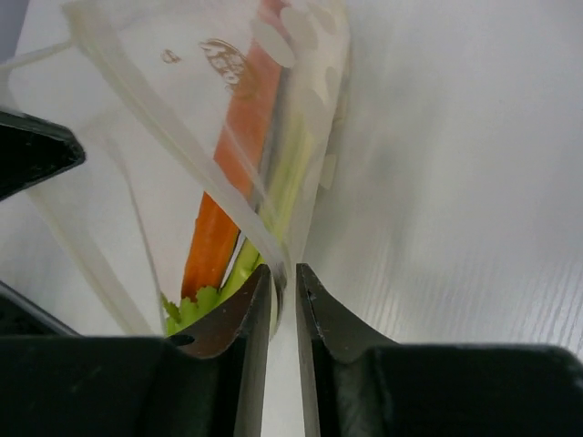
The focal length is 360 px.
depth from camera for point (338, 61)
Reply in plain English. Looks like 12.0 inches.
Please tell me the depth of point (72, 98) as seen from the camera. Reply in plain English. 18.8 inches from the camera.
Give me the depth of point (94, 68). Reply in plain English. About 18.3 inches.
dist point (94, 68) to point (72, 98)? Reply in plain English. About 2.1 inches, straight-line.
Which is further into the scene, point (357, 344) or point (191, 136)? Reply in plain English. Point (191, 136) sits farther back.
